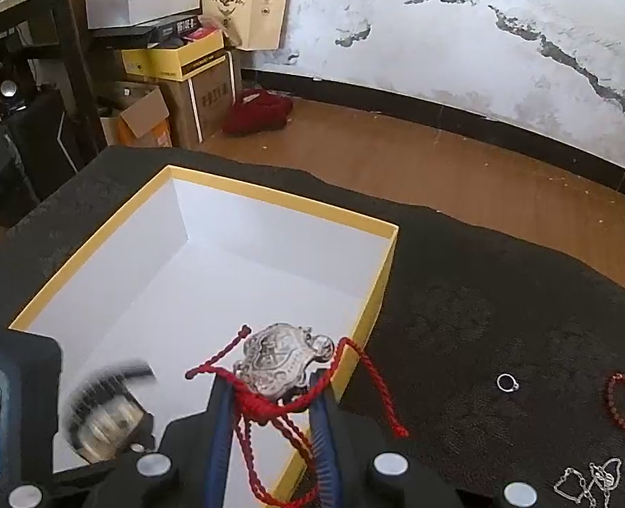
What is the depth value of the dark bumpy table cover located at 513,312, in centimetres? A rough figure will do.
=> From the viewpoint of this photo, the dark bumpy table cover located at 513,312 is 43 cm away.
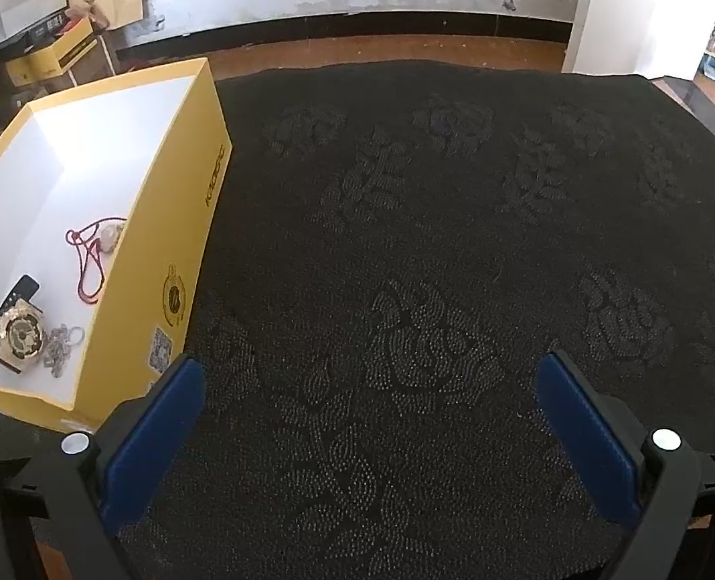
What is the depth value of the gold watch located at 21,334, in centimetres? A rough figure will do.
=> From the viewpoint of this photo, the gold watch located at 21,334 is 25 cm away.
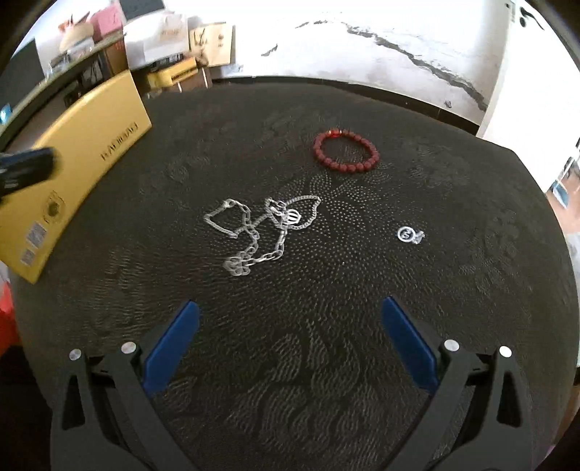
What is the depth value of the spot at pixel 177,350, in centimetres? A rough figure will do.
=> From the viewpoint of this photo, the spot at pixel 177,350 is 8 cm away.
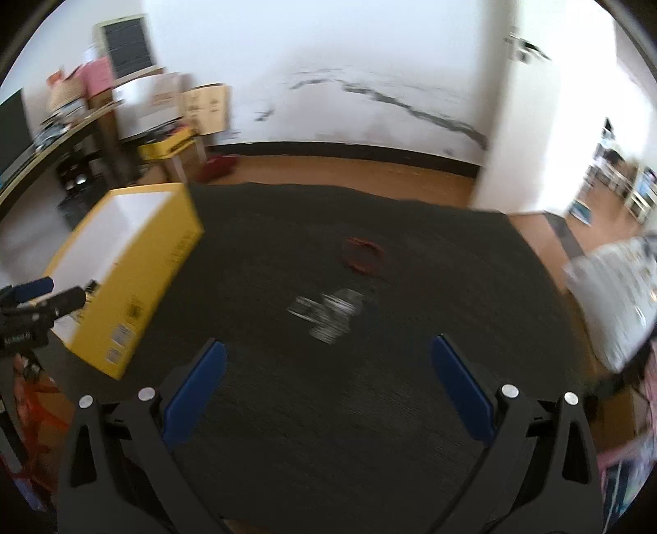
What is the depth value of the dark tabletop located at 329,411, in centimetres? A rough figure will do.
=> From the viewpoint of this photo, the dark tabletop located at 329,411 is 24 cm away.
